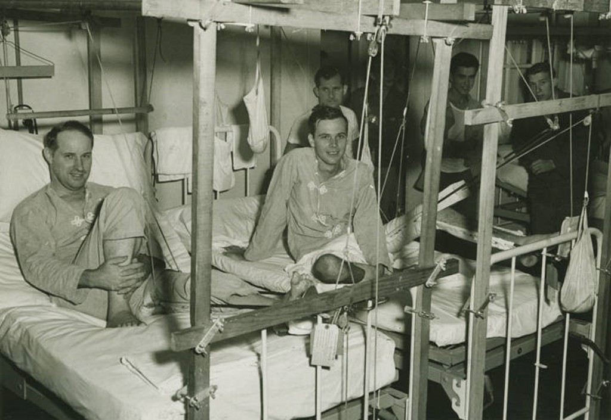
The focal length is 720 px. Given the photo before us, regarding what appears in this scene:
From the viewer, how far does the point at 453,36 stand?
2529 millimetres

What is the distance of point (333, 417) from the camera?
8.87 ft

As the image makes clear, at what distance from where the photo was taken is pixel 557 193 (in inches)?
190

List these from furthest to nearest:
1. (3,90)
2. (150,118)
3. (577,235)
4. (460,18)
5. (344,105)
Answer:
(344,105), (150,118), (3,90), (577,235), (460,18)

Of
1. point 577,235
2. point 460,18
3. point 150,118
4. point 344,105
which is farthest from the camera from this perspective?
point 344,105

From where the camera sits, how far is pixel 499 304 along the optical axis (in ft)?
11.1

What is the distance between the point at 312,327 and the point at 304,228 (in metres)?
1.32

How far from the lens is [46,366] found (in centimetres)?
271

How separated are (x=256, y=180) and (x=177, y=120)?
32.2 inches

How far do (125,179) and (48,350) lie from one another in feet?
5.46

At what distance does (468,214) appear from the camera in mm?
4820

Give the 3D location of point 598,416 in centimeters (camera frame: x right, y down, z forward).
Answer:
(148, 104, 361)

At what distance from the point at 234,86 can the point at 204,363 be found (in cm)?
360

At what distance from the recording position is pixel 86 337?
109 inches

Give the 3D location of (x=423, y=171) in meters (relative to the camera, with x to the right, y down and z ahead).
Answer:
(0.87, -0.28, 5.31)

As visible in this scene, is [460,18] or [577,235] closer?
[460,18]

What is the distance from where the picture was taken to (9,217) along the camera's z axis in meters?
3.74

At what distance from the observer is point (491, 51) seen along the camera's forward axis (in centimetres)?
256

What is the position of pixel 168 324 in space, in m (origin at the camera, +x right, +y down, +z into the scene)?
(-0.56, 0.47, 2.92)

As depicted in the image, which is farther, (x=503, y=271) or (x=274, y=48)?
(x=274, y=48)

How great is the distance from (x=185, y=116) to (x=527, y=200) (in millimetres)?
2570

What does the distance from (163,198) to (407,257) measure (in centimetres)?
197

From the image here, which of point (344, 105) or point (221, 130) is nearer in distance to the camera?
point (221, 130)
